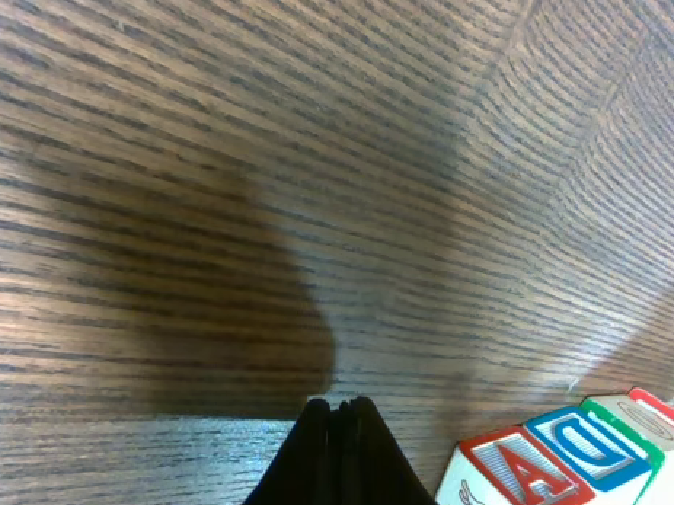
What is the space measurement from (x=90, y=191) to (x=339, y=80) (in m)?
0.039

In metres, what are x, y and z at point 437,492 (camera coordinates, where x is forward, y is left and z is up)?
(0.144, -0.031, -0.074)

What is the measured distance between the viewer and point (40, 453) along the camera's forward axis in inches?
2.95

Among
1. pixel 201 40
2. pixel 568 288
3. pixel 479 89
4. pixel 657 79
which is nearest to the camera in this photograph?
pixel 201 40

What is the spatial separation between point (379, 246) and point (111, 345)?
4.9 centimetres

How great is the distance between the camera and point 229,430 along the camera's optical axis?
0.304ft

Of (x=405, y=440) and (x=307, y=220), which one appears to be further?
(x=405, y=440)

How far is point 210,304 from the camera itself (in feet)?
0.258

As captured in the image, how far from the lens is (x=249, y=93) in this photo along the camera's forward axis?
6.8 cm

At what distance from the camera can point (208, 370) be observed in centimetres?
8.4

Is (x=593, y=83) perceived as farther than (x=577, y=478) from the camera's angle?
No

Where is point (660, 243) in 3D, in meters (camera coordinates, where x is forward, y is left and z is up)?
(0.151, -0.105, 0.003)

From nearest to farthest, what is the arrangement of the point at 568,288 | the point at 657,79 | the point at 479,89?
the point at 479,89 < the point at 657,79 < the point at 568,288

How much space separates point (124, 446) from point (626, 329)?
16.3cm

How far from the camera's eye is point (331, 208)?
8.2cm

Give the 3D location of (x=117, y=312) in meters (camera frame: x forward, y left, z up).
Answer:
(0.071, 0.033, -0.009)

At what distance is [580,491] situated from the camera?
128 millimetres

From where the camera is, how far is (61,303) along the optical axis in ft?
0.219

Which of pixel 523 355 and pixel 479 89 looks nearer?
pixel 479 89

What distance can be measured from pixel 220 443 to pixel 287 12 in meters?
0.078

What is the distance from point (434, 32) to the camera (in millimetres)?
78

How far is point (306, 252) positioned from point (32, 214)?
0.135ft

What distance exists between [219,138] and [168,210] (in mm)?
13
